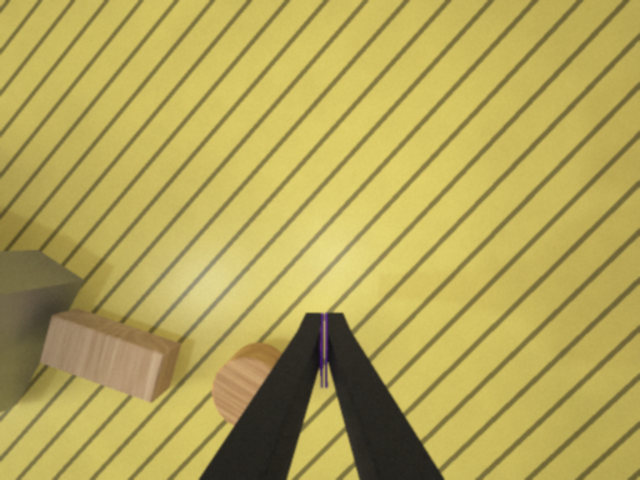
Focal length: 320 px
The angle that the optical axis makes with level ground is 84°.
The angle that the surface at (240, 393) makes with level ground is 0°.
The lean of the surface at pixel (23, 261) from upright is 0°.
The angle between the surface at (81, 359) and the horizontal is 0°.
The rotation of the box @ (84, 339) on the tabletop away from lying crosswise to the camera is 16°.
